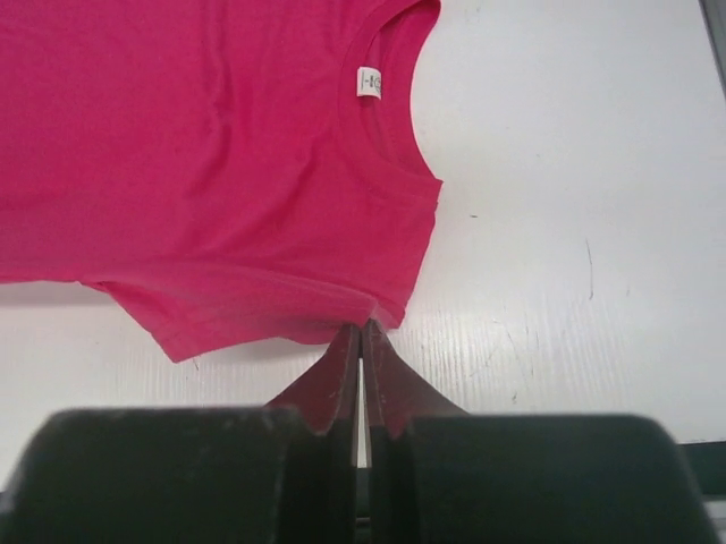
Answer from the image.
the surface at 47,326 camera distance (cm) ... 34.8
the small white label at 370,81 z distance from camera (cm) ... 36.0
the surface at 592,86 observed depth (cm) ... 37.6
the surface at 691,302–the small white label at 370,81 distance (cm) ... 30.5
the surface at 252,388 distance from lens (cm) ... 33.8
